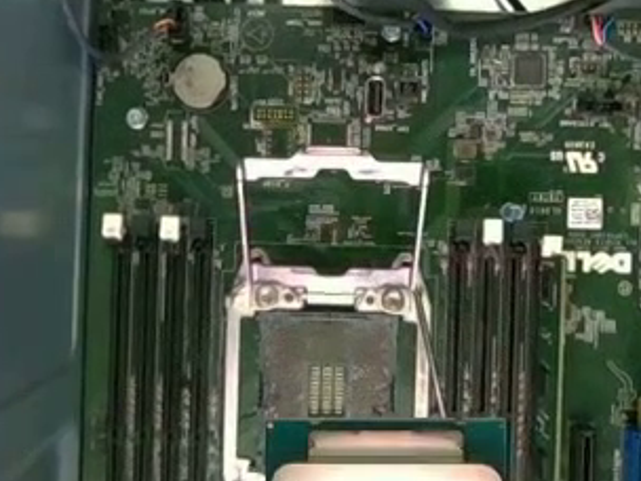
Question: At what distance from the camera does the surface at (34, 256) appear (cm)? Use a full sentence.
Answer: From the viewpoint of this photo, the surface at (34, 256) is 26.8 cm away.

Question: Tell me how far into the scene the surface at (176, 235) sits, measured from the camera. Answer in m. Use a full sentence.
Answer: Looking through the camera, the surface at (176, 235) is about 0.297 m away.

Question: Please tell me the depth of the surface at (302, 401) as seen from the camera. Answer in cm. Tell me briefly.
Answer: The depth of the surface at (302, 401) is 31.5 cm.

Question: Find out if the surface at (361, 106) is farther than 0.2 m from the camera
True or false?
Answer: True

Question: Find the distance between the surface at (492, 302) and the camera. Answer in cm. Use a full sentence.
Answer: In camera coordinates, the surface at (492, 302) has a depth of 31.0 cm.

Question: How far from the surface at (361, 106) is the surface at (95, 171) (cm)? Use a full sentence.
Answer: The segment joining the surface at (95, 171) and the surface at (361, 106) has a length of 10.3 cm.

